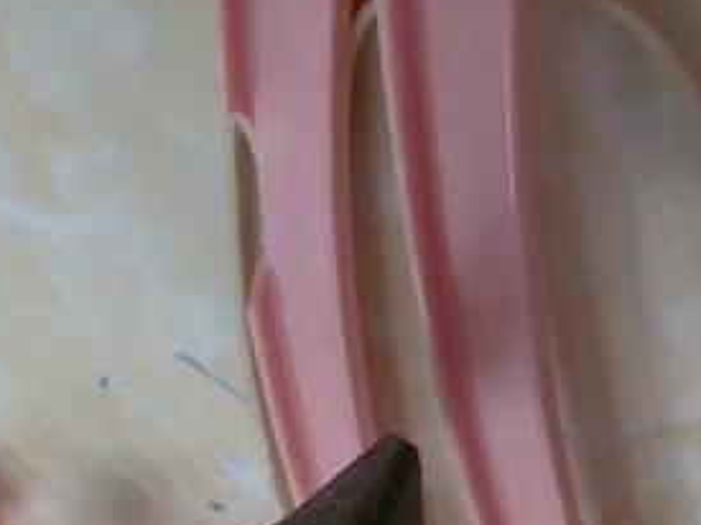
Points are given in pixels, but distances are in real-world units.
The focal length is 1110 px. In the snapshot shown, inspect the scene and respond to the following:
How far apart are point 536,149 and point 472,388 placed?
0.034m

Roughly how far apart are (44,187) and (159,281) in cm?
2.3

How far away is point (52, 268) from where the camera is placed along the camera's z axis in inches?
8.13

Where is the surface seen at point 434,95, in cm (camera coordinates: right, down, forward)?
(1.0, -1.9, 13.1)

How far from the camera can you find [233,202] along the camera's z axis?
0.175 metres

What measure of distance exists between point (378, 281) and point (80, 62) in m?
0.053

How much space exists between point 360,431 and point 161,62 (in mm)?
62

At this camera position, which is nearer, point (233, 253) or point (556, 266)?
point (556, 266)

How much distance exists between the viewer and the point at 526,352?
0.480 feet

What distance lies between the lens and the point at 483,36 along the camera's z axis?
0.125 meters

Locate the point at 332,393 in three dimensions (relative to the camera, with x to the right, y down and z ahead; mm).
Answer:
(-2, 20, 174)

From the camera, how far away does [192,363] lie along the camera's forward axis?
0.207 m

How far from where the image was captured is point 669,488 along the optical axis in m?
0.174

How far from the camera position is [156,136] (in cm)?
17.5

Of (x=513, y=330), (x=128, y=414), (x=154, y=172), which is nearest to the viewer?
(x=513, y=330)

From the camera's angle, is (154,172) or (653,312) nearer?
(653,312)

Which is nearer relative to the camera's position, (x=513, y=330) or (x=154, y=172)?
(x=513, y=330)

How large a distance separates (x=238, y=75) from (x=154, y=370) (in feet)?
0.274

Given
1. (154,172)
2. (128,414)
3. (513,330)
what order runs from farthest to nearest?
(128,414), (154,172), (513,330)

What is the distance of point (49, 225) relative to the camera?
0.652 ft

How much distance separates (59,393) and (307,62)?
116mm

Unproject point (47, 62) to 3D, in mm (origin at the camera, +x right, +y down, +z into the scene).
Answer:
(-42, -29, 175)

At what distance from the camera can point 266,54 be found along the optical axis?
0.142 meters
